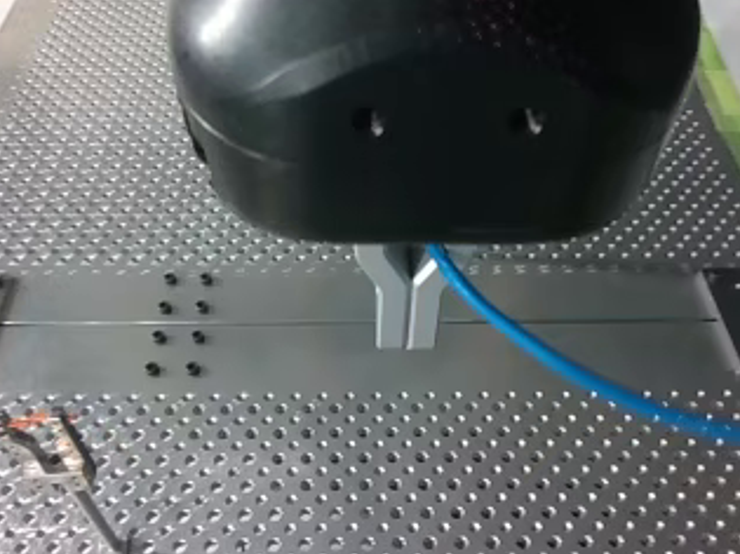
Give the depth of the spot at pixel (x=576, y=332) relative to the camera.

about 56.9 centimetres

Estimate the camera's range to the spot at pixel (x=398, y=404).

about 52.1 centimetres

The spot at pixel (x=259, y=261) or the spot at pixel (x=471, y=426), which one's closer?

the spot at pixel (x=471, y=426)

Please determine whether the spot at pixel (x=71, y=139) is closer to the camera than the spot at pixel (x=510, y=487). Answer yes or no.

no

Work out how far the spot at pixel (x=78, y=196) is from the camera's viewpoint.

about 66.0 centimetres

